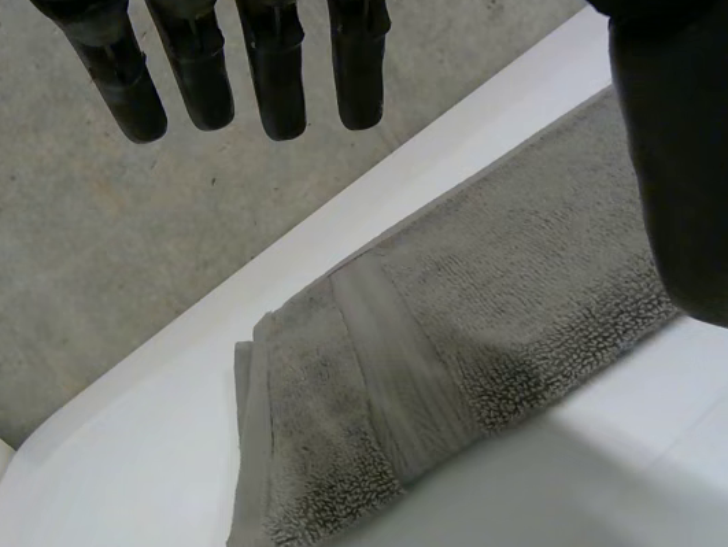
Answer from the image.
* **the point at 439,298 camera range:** 26.6 cm.
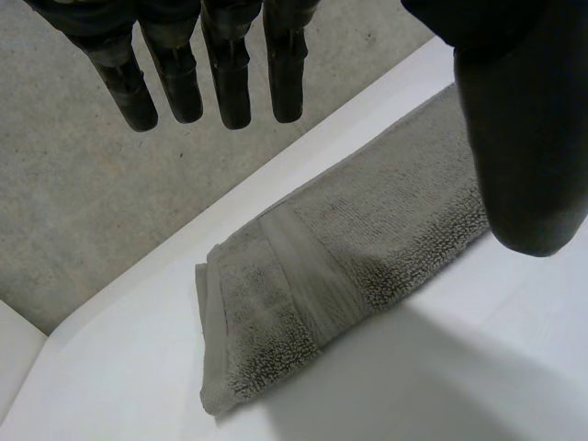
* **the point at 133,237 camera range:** 61.6 cm.
